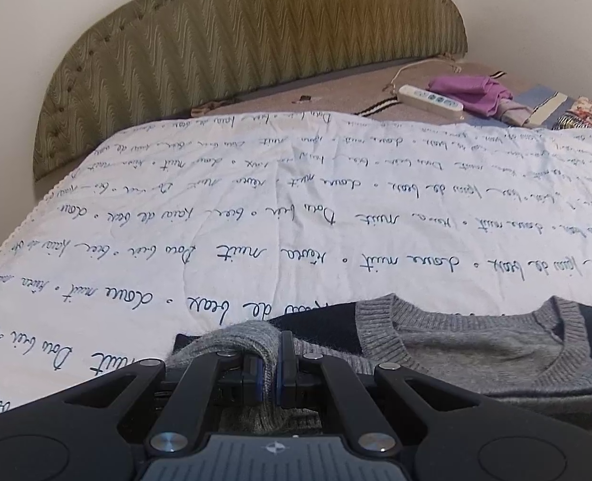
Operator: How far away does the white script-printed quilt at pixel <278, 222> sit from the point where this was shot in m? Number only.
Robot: 0.354
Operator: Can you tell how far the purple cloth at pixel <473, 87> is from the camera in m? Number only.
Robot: 0.779
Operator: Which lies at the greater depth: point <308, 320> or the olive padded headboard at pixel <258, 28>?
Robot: olive padded headboard at pixel <258, 28>
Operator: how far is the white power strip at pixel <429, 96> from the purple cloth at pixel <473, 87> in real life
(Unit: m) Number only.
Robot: 0.141
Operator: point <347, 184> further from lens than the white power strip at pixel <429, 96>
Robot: No.
